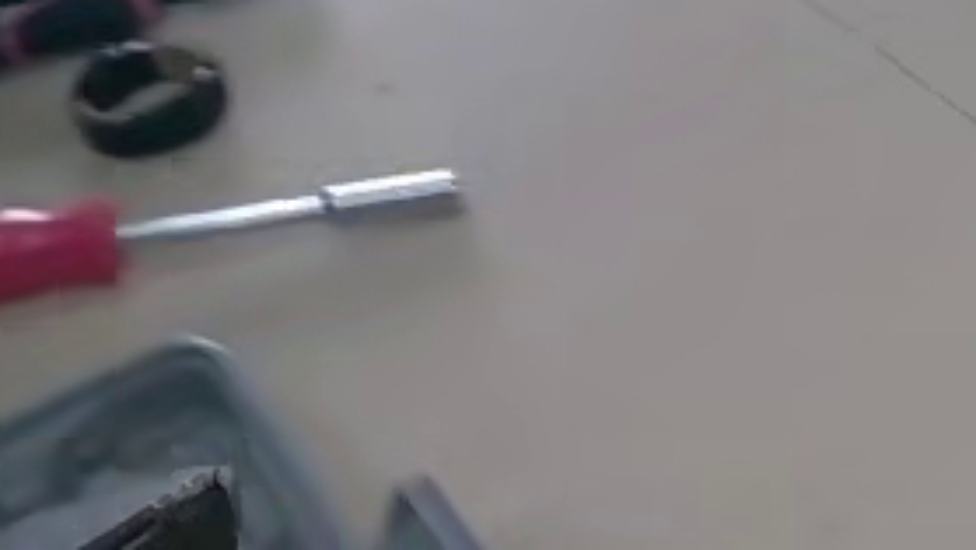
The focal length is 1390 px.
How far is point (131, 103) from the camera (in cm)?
39.9
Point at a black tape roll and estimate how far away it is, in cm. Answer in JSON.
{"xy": [148, 99], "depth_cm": 39.9}
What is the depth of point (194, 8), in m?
0.433
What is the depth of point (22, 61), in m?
0.417
